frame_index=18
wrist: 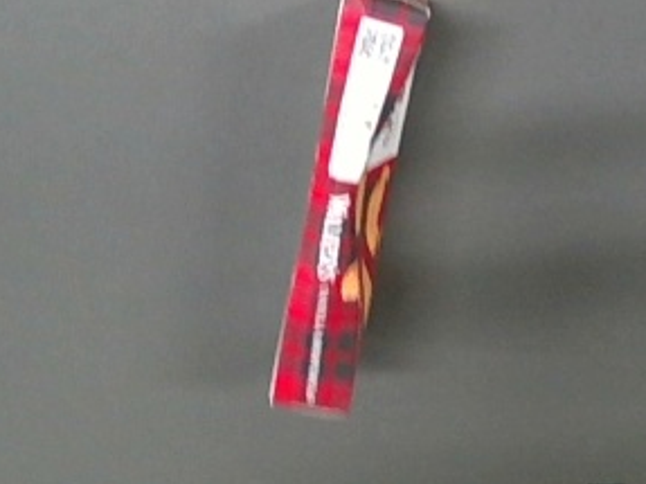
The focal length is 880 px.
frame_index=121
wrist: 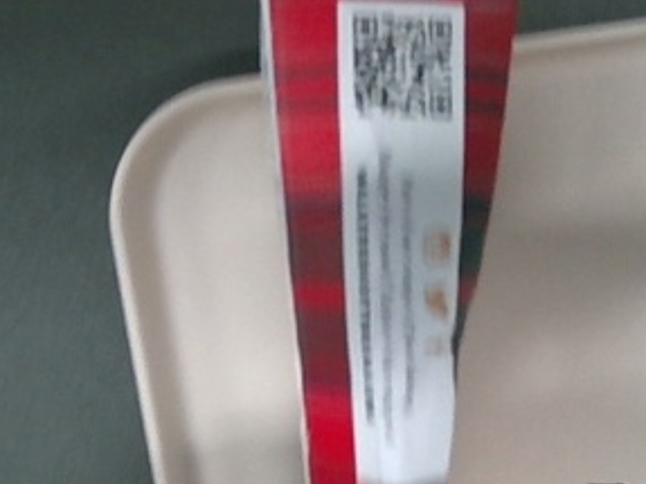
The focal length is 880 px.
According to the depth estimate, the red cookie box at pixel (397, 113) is 12.4 cm from the camera.
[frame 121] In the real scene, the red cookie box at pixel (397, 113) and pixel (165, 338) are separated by 14.1 cm, point to point.
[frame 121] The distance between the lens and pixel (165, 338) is 24.6 cm.
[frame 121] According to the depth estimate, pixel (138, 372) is 24.3 cm from the camera.
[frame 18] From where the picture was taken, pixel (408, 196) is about 51.8 cm away.
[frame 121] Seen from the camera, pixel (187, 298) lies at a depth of 24.6 cm.
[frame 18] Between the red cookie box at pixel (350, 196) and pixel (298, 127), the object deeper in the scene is pixel (298, 127).
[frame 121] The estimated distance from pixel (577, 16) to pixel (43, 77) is 15.2 cm.
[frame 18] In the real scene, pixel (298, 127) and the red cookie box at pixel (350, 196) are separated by 11.3 cm, point to point.
